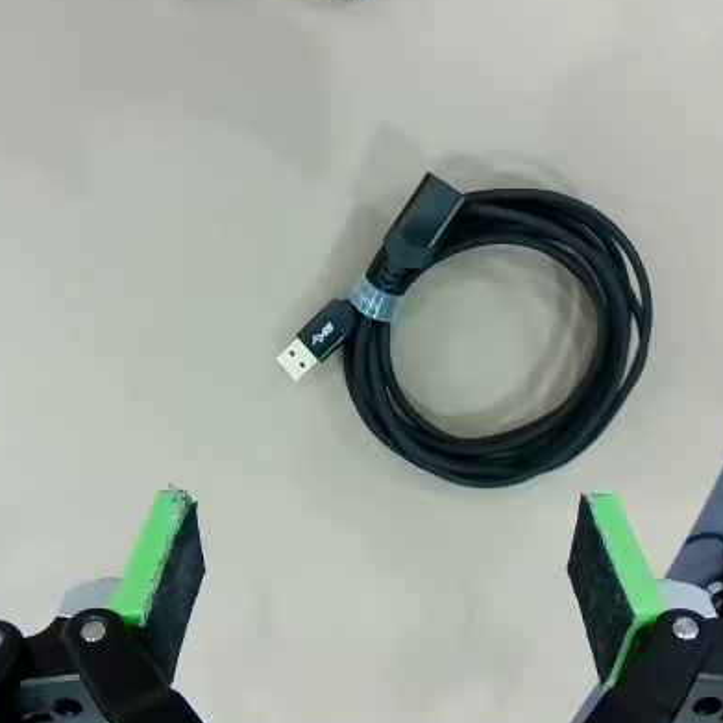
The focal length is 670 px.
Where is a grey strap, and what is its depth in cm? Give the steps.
Pixel: (374, 304)
Edge pixels: (352, 289), (395, 314)
Span in the image = √((395 - 352)² + (314 - 289)²) = 50 px
Actual span ≈ 1.8 cm
Depth = focal length · actual span / span in the image = 670 · 1.8 / 50 = 24.1 cm
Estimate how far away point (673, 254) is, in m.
0.269
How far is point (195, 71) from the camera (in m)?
0.238
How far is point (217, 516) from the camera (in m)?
0.285
